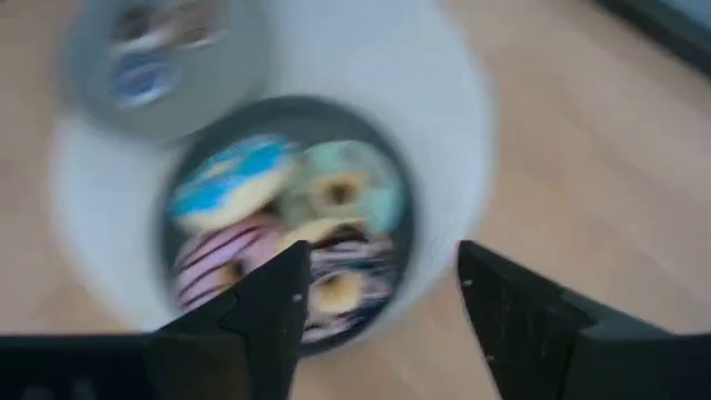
Input: State the distance between the gripper fingertips and the dark plate @ (x=307, y=118). (Unit: cm) Use a full sentence.
Output: The Euclidean distance from the gripper fingertips to the dark plate @ (x=307, y=118) is 20.8 cm.
